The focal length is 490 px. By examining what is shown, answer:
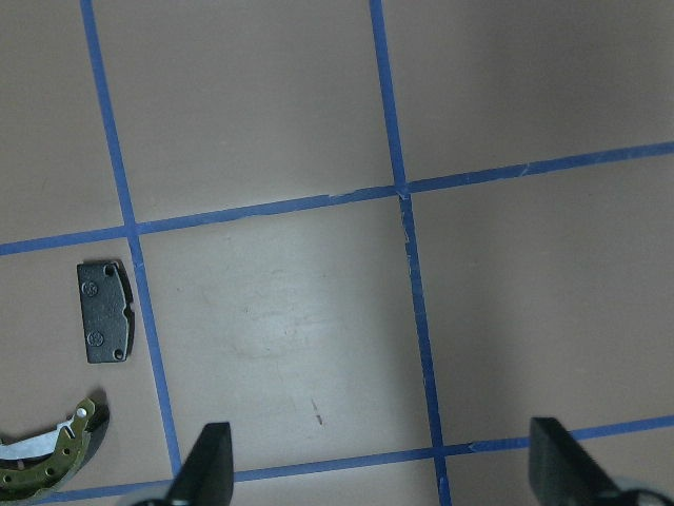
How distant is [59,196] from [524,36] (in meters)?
0.42

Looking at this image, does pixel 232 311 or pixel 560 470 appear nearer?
pixel 560 470

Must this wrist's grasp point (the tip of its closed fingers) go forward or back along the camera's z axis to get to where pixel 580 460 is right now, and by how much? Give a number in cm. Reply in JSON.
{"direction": "back", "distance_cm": 4.2}

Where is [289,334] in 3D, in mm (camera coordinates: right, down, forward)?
(-45, 71, 437)

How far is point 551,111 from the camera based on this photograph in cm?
40.7

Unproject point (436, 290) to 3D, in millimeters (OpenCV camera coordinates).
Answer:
(85, 31, 428)

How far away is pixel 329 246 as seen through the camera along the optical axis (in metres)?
0.43

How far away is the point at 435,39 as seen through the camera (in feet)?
1.33

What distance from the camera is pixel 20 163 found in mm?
429

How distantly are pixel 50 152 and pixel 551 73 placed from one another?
17.07 inches

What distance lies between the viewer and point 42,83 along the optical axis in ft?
1.38

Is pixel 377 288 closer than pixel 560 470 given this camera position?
No

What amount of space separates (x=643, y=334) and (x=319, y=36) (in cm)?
37.9

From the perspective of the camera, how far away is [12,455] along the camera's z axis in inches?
17.63

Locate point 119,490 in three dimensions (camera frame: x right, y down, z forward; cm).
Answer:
(-20.8, 22.3, 46.0)

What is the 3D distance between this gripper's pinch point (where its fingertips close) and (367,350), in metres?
0.28

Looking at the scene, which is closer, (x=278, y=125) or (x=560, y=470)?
(x=560, y=470)

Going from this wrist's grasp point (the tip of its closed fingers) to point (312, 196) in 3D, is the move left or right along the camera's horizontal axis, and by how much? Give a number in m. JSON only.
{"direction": "left", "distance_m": 0.036}

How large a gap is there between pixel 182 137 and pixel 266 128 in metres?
0.07

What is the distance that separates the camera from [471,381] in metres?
0.44

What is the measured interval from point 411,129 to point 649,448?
356 mm

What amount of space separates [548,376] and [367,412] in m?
0.16

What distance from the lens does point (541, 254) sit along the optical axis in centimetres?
42.1

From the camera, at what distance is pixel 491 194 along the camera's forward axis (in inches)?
16.41

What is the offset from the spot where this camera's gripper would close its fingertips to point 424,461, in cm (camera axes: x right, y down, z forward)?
(6.5, 13.1, 28.5)
